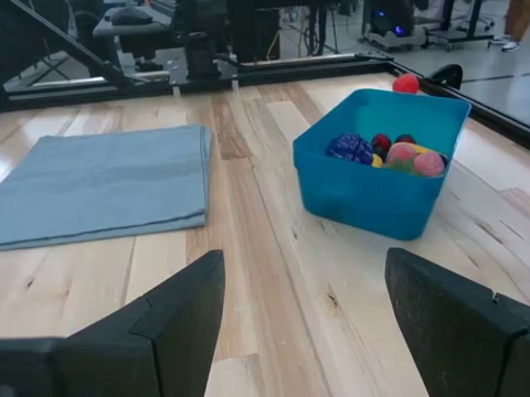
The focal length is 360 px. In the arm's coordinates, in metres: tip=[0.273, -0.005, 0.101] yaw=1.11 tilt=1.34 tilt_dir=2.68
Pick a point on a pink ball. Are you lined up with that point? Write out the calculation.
Pink ball: at (428, 164)
Where the gripper would land if it went straight down: below the image
Offset right in the image ≈ 0.134 m
Offset up in the image ≈ 0.211 m
Image right, in the arm's axes = (cos(yaw), sin(yaw)) = (cos(1.11), sin(1.11)) = (0.445, 0.896)
Image up, in the arm's axes = (-sin(yaw), cos(yaw)) = (-0.896, 0.445)
Move = offset right × image right + offset up × image up = 0.134 × (0.445, 0.896) + 0.211 × (-0.896, 0.445) = (-0.129, 0.214) m
Goal = tip + move = (0.273, -0.005) + (-0.129, 0.214) = (0.144, 0.209) m
Distance to move = √((-0.129)² + 0.214²) = 0.250 m
Lined up (within 0.02 m)? 0.250 ≥ 0.02, so no
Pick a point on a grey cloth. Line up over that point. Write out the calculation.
Grey cloth: at (117, 185)
Where the gripper would land if it went straight down: below the image
Offset right in the image ≈ -0.179 m
Offset up in the image ≈ 0.251 m
Image right, in the arm's axes = (cos(yaw), sin(yaw)) = (cos(1.11), sin(1.11)) = (0.445, 0.896)
Image up, in the arm's axes = (-sin(yaw), cos(yaw)) = (-0.896, 0.445)
Move = offset right × image right + offset up × image up = -0.179 × (0.445, 0.896) + 0.251 × (-0.896, 0.445) = (-0.305, -0.049) m
Goal = tip + move = (0.273, -0.005) + (-0.305, -0.049) = (-0.032, -0.054) m
Distance to move = √((-0.305)² + (-0.049)²) = 0.309 m
Lined up to begin with (within 0.02 m)? 0.309 ≥ 0.02, so no
